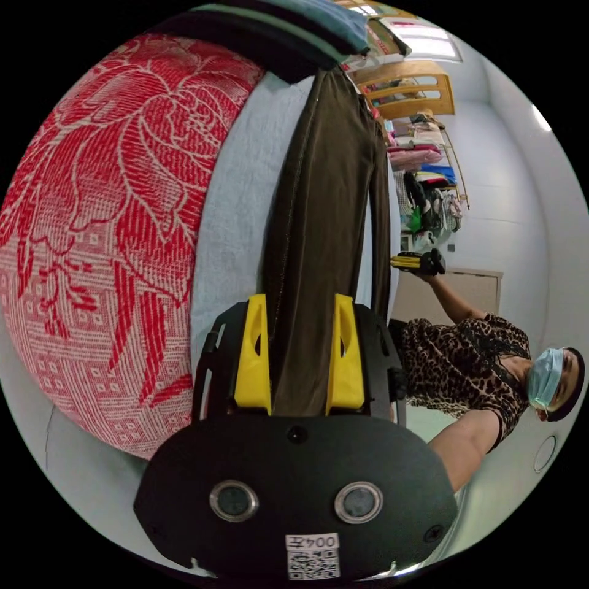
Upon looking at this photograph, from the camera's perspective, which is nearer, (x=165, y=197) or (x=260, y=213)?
(x=165, y=197)

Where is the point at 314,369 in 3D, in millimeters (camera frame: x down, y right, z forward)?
(114, 29, 271)

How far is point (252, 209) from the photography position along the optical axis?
0.510 ft

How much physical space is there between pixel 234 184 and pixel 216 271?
0.276 feet

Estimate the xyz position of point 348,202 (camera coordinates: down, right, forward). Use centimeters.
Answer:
(-19.6, 10.3, 30.6)

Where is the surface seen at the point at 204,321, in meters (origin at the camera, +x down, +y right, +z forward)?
(0.018, -0.078, 0.133)

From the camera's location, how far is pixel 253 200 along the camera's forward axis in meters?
0.154

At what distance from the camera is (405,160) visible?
1493 mm

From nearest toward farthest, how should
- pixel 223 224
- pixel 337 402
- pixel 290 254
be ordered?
pixel 337 402
pixel 223 224
pixel 290 254

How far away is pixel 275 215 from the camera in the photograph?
0.174 metres

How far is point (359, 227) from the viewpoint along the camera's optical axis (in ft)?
1.136

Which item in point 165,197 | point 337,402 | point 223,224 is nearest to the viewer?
point 337,402

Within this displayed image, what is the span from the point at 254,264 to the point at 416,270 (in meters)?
0.621

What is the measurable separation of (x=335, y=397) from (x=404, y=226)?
7.545 ft

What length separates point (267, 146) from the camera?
15.2cm

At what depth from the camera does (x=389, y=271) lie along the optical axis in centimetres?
63.2

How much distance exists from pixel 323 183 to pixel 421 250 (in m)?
2.450

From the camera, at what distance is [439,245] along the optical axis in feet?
6.149

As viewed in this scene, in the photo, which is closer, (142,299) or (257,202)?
(142,299)

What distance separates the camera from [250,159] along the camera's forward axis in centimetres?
14.1

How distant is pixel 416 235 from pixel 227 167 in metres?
2.365

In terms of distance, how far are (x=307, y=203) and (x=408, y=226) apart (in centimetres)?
214.0
